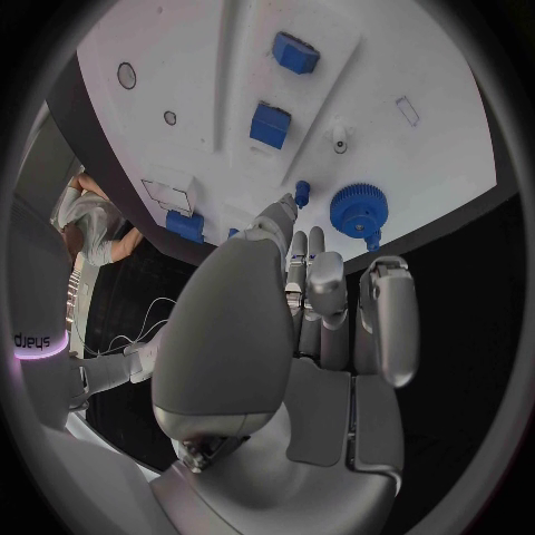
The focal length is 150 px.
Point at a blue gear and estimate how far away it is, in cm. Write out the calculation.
Location: (357, 211)
Endpoints: (351, 237), (366, 184)
Apparent size = √((366 − 351)² + (237 − 184)²) = 55 px
True size ≈ 4.7 cm
Distance from the camera = focal length × true size / apparent size = 150 × 4.7 / 55 = 12.8 cm
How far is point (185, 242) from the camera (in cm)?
39.2
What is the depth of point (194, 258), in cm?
51.1
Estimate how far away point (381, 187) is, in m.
0.11
